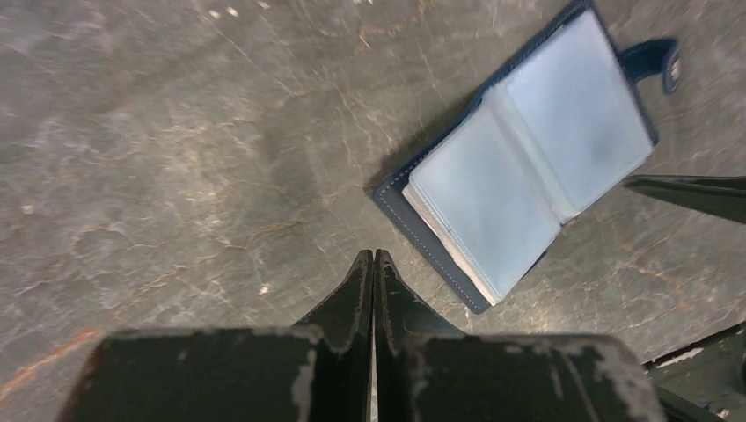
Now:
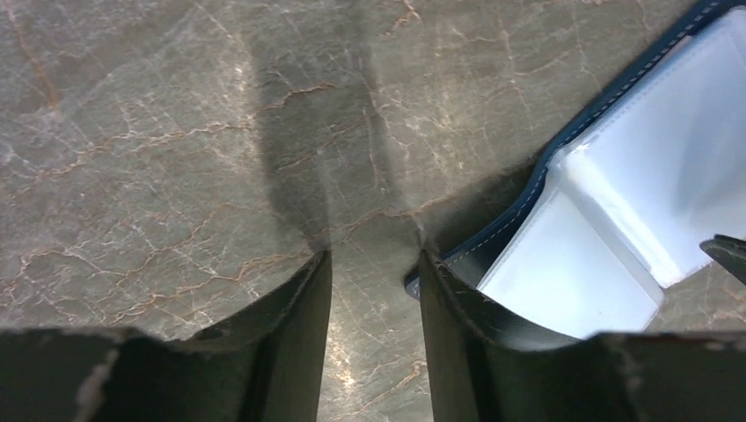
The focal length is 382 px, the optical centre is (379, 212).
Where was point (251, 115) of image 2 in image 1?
[261, 112]
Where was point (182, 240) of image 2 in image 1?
[204, 213]
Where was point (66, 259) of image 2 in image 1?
[109, 235]
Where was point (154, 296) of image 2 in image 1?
[176, 267]
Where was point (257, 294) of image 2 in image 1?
[261, 261]
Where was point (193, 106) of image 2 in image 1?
[221, 107]
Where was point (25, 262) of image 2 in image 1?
[75, 238]
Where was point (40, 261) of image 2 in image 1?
[87, 237]
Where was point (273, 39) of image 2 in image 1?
[277, 61]
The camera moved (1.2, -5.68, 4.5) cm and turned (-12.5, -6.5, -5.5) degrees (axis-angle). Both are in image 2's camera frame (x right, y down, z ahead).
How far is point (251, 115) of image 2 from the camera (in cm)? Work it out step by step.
Match in image 1: (261, 112)
Lens distortion: small
Corrected for the turn = (261, 112) rotated by (12.5, 6.5, 5.5) degrees = (314, 10)
Parallax in y = 10 − 115 = -105 px
Pixels from centre = 10 − 212 = -202 px
Depth = (focal length × move down − pixels from centre × move ahead) / parallax = (382 × (-5.68) − (-202) × 4.5) / (-105) = (-2169.76 − (-909)) / (-105) = -1260.76 / (-105) = 12.0 cm
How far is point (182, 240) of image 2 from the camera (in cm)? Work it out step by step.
Match in image 1: (204, 213)
Lens distortion: small
Corrected for the turn = (204, 213) rotated by (12.5, 6.5, 5.5) degrees = (255, 116)
Parallax in y = 116 − 240 = -124 px
Pixels from centre = 116 − 212 = -96 px
Depth = (focal length × move down − pixels from centre × move ahead) / parallax = (382 × (-5.68) − (-96) × 4.5) / (-124) = (-2169.76 − (-432)) / (-124) = -1737.76 / (-124) = 14.0 cm
